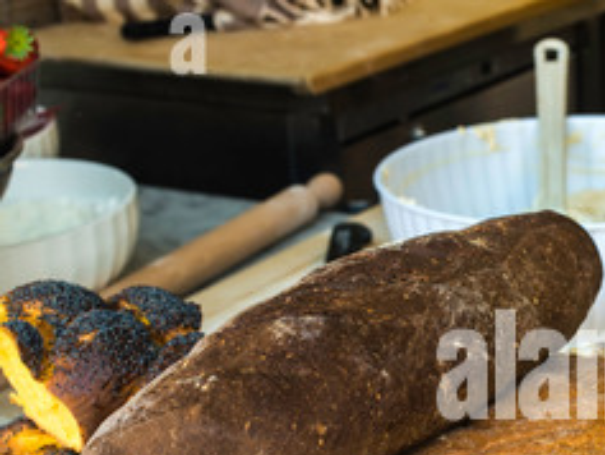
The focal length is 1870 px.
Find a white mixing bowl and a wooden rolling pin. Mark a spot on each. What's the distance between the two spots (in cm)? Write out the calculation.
White mixing bowl: pixel (596, 162), depth ≈ 170.5 cm
Wooden rolling pin: pixel (236, 239), depth ≈ 172.6 cm
Offset across the image ≈ 33.8 cm
Depth offset = 172.6 − 170.5 = 2.1 cm
Total distance = √(offset across the image² + depth offset²) = √(33.8² + 2.1²) = 33.9 cm
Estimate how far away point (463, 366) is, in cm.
106.5
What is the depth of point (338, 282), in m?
1.052
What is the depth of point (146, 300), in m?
1.152
